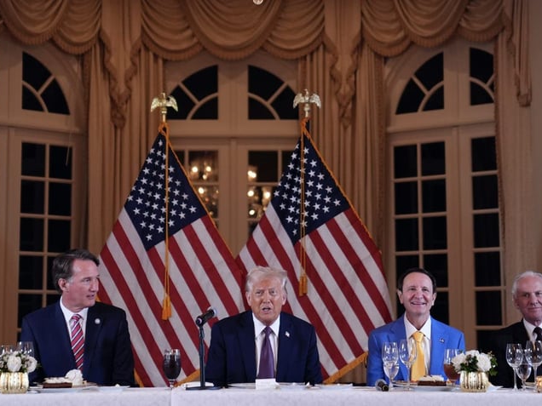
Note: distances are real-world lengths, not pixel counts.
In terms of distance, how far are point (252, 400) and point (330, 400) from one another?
0.97ft

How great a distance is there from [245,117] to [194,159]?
585mm

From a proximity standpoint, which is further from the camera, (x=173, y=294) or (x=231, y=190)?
(x=231, y=190)

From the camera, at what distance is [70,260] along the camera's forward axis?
205 inches

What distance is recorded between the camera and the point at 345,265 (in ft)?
24.0

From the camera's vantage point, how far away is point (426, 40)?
863 centimetres

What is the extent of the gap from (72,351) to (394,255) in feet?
13.7

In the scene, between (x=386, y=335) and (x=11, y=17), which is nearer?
(x=386, y=335)

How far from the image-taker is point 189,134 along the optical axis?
29.4 ft

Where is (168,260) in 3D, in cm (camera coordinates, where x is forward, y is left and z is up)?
(730, 73, -41)

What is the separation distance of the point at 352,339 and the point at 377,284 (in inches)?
16.5

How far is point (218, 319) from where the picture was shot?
7.22 m

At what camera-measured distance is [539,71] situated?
318 inches

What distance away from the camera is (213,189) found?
356 inches

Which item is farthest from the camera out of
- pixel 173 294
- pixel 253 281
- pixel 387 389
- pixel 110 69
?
pixel 110 69

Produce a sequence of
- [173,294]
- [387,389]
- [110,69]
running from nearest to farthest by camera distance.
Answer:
[387,389]
[173,294]
[110,69]

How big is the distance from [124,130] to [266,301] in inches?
156

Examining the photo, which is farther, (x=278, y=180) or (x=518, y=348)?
(x=278, y=180)

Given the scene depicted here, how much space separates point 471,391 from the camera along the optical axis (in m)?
4.09

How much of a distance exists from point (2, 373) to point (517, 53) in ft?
17.6

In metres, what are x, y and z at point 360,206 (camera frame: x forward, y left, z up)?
(8.57, -0.74, -0.03)

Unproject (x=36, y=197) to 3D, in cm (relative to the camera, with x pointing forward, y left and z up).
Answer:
(866, 197, 5)

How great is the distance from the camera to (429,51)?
8902 mm
